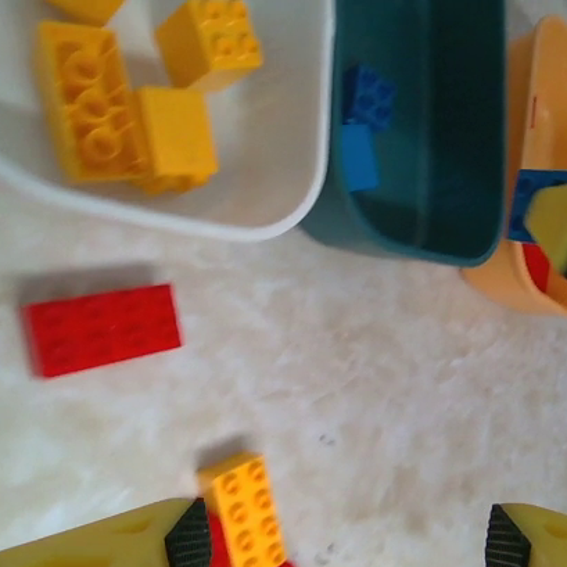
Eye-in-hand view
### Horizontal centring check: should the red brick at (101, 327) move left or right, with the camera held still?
right

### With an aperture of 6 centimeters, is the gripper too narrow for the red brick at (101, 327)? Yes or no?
No.

